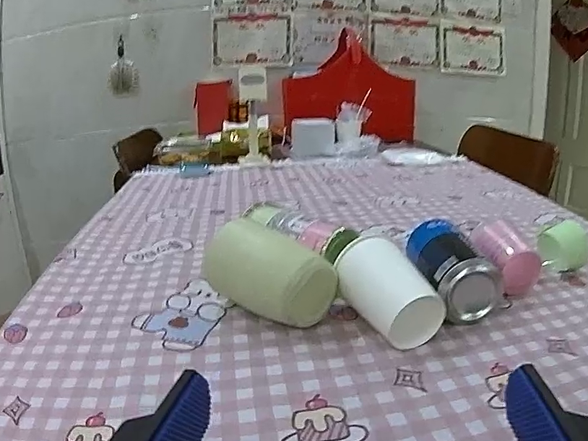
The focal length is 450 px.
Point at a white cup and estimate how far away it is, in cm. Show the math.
Location: (381, 285)
Opposite edges: (346, 247), (433, 335)
Size in the image = √((433 − 346)² + (335 − 247)²) = 124 px
Physical size ≈ 10.6 cm
Distance from the camera = focal length × physical size ÷ size in the image = 450 × 10.6 ÷ 124 = 38.5 cm
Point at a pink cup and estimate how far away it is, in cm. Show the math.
Location: (494, 239)
Opposite edges: (487, 223), (531, 287)
Size in the image = √((531 − 487)² + (287 − 223)²) = 78 px
Physical size ≈ 8.3 cm
Distance from the camera = focal length × physical size ÷ size in the image = 450 × 8.3 ÷ 78 = 47.9 cm
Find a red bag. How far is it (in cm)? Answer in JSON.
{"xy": [349, 73], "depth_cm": 126.8}
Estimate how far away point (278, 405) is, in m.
0.293
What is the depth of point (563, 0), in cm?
210.4
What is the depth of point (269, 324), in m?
0.388
